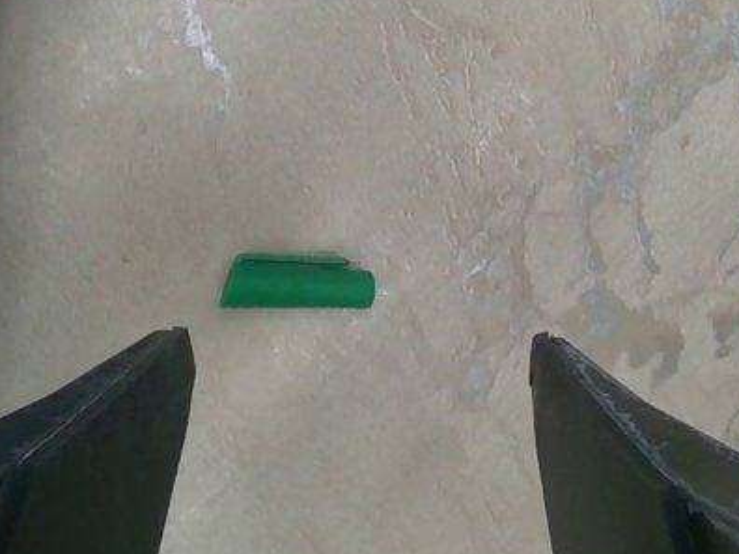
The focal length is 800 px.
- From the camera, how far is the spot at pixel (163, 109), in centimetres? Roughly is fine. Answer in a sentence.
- The depth is 21 cm.
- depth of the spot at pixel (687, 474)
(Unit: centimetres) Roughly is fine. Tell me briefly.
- Looks like 8 cm.
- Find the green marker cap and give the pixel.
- (299, 286)
